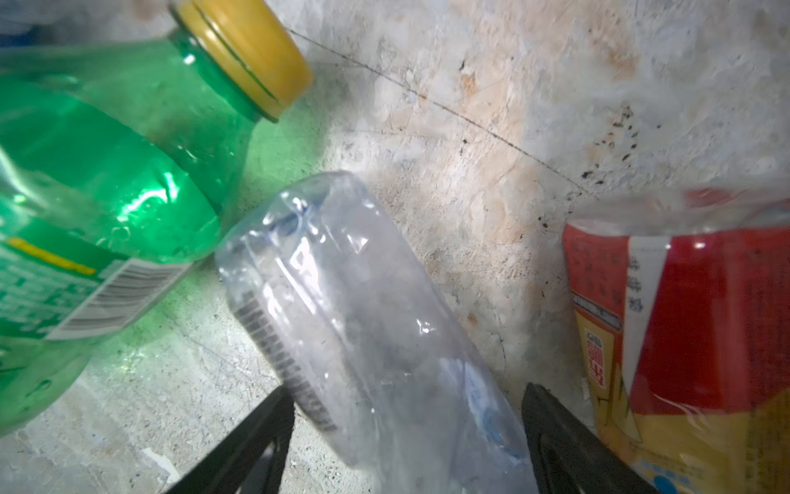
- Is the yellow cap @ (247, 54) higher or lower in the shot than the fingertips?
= Higher
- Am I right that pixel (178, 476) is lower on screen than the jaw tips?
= Yes
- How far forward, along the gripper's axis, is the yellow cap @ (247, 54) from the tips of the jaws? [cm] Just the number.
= 2.2
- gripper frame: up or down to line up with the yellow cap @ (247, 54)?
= up
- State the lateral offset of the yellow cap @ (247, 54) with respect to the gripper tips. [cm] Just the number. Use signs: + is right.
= -4.1
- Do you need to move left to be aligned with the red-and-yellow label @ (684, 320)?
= No
